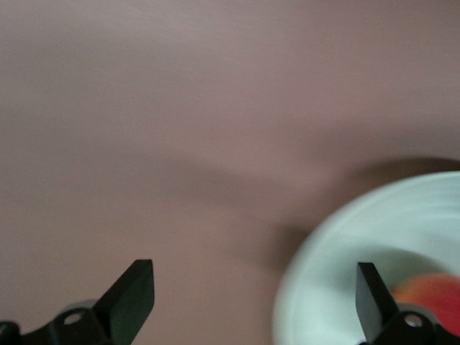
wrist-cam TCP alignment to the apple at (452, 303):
11.5 cm to the right, 4.1 cm down.
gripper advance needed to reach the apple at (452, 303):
3.7 cm.
